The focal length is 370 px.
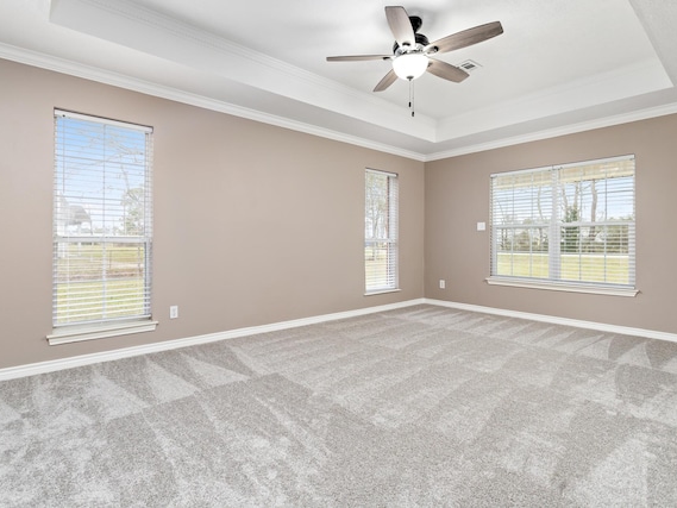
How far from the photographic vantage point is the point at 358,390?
2.60 metres

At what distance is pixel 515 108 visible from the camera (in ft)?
15.1

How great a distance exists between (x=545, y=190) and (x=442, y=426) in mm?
4100

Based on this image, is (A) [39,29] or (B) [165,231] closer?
(A) [39,29]

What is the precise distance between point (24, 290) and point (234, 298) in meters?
1.80

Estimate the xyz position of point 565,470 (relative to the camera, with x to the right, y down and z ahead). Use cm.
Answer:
(105, 100, 172)

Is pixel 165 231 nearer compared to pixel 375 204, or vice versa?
pixel 165 231

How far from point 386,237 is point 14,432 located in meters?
4.72

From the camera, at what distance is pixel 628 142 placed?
4.30 m

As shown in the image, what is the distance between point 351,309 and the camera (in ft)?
17.1

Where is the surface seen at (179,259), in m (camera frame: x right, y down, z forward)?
(-1.60, 0.06, 3.61)

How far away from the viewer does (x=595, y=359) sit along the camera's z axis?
3.35m

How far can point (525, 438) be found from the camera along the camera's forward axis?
78.6 inches

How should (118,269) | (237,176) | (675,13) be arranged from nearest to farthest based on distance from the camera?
(675,13) → (118,269) → (237,176)

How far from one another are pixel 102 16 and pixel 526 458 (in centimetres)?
387

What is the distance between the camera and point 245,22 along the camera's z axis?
2.93 meters

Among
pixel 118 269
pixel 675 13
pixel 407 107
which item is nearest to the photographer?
pixel 675 13

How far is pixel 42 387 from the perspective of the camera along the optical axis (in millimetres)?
2584

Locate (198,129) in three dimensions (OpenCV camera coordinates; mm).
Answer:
(-1446, -1282, 3718)

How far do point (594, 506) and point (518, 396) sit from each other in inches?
42.1

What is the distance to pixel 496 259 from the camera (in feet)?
18.1

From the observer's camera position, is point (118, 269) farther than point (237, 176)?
No

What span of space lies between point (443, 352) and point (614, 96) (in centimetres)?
319
